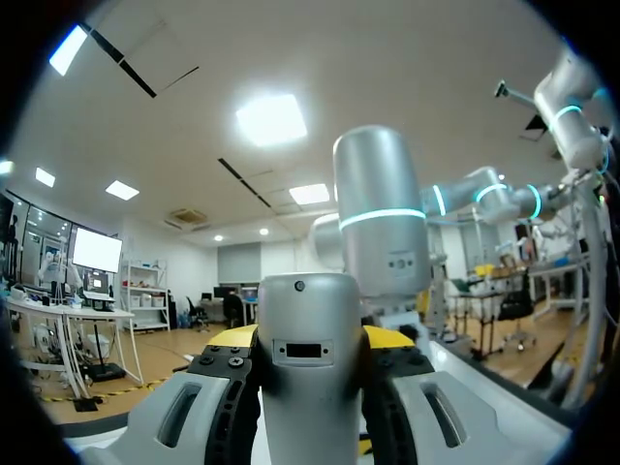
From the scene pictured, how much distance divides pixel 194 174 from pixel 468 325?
4.822m

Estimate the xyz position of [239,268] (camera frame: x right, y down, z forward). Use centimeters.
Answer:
(-205.9, 79.9, 534.6)

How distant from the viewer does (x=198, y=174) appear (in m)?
2.521

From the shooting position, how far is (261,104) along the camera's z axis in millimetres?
1524

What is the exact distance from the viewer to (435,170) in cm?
277.9

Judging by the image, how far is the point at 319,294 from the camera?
0.079 m

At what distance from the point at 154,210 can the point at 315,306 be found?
15.095 feet

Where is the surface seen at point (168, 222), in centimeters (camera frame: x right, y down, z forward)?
(-339.9, -40.4, 387.2)

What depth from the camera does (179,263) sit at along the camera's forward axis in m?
4.538

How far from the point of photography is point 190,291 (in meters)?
4.711

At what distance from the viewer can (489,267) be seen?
10.303 feet

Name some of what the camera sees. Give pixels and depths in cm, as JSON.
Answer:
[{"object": "probe", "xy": [310, 387], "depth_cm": 6.8}]

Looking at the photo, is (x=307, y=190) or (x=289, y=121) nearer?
(x=289, y=121)

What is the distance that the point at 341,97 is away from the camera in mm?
1604

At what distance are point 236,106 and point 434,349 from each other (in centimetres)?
224.9

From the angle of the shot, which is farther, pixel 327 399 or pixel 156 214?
pixel 156 214

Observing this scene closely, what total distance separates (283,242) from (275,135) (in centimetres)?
364.4

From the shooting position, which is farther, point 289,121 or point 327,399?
point 289,121
